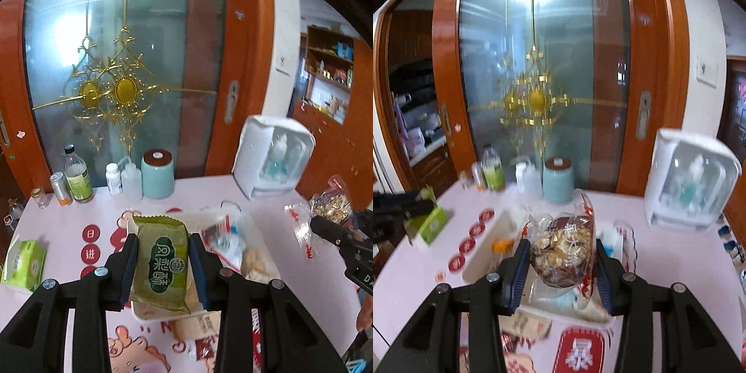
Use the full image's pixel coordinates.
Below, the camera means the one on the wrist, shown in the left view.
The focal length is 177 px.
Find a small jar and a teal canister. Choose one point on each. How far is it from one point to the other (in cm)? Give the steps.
Small jar: pixel (39, 197), depth ~ 49.8 cm
Teal canister: pixel (158, 176), depth ~ 51.9 cm
Gap in the image plane ~ 40.8 cm
Depth gap = 51.9 - 49.8 = 2.1 cm
Straight-line distance = sqrt(gap in the image plane**2 + depth gap**2) = sqrt(40.8**2 + 2.1**2) = 40.9 cm
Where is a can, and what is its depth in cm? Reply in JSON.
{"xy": [60, 189], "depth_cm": 49.5}
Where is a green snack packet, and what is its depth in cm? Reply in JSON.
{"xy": [163, 261], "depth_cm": 10.5}
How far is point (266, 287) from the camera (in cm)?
6.4
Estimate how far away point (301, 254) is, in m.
0.409
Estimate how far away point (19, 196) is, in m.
1.214
